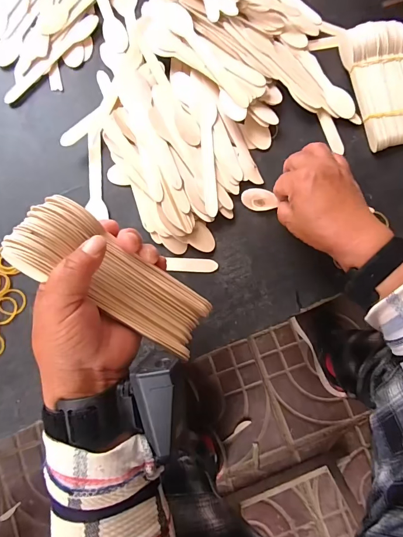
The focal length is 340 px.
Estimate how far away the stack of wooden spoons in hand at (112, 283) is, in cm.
26.3
